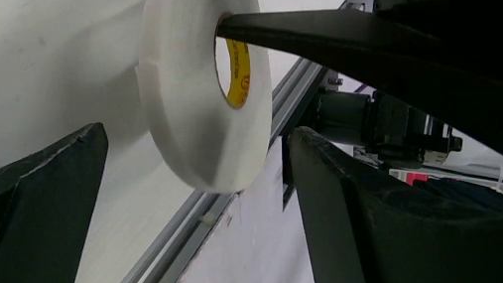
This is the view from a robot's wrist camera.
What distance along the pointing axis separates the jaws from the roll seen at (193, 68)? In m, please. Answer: ~0.012 metres
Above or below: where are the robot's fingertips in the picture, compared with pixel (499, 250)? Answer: above
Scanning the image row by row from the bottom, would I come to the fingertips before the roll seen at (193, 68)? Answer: yes
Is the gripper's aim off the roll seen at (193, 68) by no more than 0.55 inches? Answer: no
